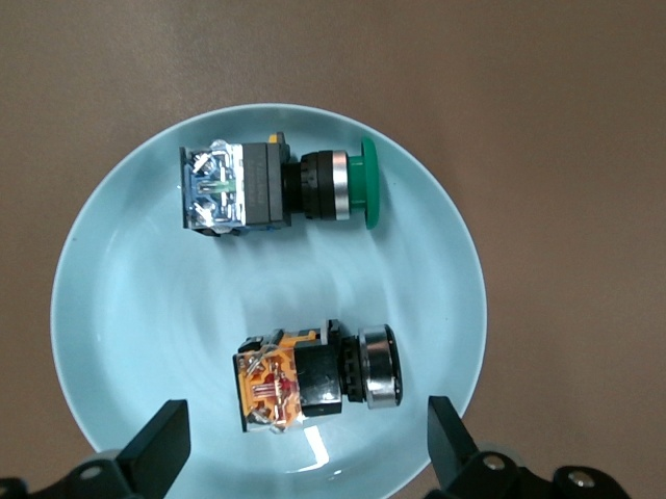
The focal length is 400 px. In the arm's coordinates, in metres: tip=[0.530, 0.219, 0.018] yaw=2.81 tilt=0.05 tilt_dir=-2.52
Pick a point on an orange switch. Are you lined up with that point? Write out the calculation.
Orange switch: at (313, 377)
Where the gripper would land: (310, 406)
Gap right in the image ~ 0.001 m
Gap up in the image ~ 0.014 m
Image right, in the arm's axes = (cos(yaw), sin(yaw)) = (cos(2.81), sin(2.81)) = (-0.946, 0.326)
Image up, in the arm's axes = (-sin(yaw), cos(yaw)) = (-0.326, -0.946)
Move = gap right * image right + gap up * image up = 0.001 * (-0.946, 0.326) + 0.014 * (-0.326, -0.946) = (-0.006, -0.013) m
New position = tip + move = (0.530, 0.219) + (-0.006, -0.013) = (0.524, 0.206) m
Length of the move = sqrt((-0.006)**2 + (-0.013)**2) = 0.014 m
Lined up (within 0.02 m)? 0.014 < 0.02, so yes
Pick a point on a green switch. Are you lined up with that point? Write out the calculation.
Green switch: at (276, 187)
Where the gripper would land: (310, 406)
Gap right in the image ~ -0.012 m
Gap up in the image ~ 0.089 m
Image right, in the arm's axes = (cos(yaw), sin(yaw)) = (cos(2.81), sin(2.81)) = (-0.946, 0.326)
Image up, in the arm's axes = (-sin(yaw), cos(yaw)) = (-0.326, -0.946)
Move = gap right * image right + gap up * image up = -0.012 * (-0.946, 0.326) + 0.089 * (-0.326, -0.946) = (-0.018, -0.088) m
New position = tip + move = (0.530, 0.219) + (-0.018, -0.088) = (0.512, 0.131) m
Length of the move = sqrt((-0.018)**2 + (-0.088)**2) = 0.090 m
Lined up (within 0.02 m)? 0.090 >= 0.02, so no
